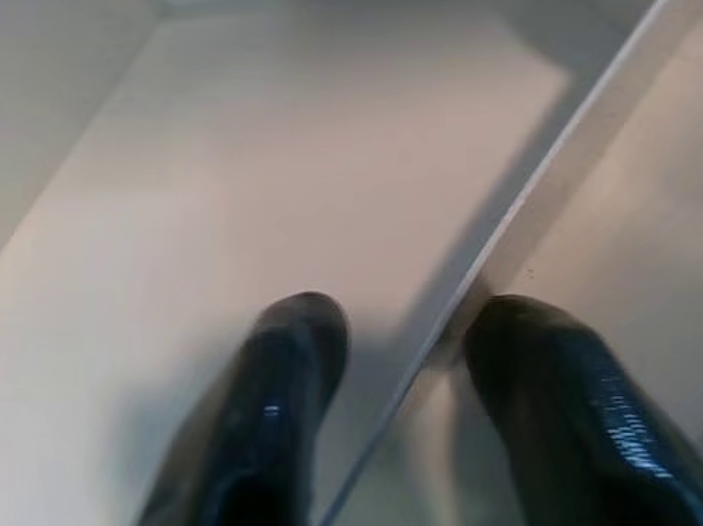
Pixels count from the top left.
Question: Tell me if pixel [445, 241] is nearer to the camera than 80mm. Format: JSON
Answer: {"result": false}

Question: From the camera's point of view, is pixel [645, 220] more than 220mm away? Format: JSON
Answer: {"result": false}

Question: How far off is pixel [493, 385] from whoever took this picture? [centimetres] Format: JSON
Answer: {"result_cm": 9}

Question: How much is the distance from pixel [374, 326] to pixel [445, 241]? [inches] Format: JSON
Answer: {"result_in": 1}

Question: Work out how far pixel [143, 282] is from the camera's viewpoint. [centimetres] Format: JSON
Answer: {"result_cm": 16}

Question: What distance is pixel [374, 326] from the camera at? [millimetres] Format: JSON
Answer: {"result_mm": 119}

